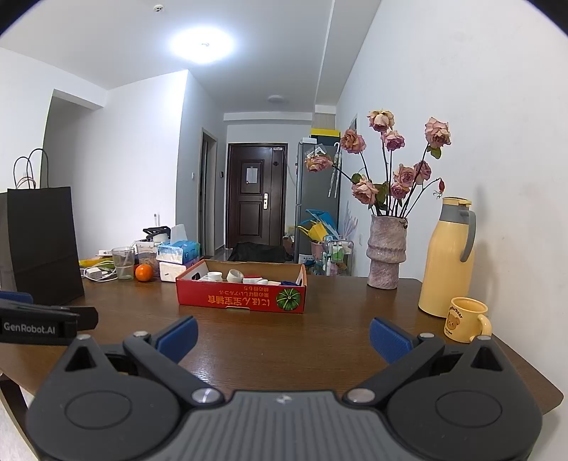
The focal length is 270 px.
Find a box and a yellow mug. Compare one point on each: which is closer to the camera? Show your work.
Box: pixel (265, 298), depth ≈ 62.3 cm
Yellow mug: pixel (466, 322), depth ≈ 45.2 cm
Compare the depths: 45.2 < 62.3
Answer: yellow mug
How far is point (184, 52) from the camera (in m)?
2.111
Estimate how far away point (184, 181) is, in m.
3.112
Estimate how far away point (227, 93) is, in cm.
345.8
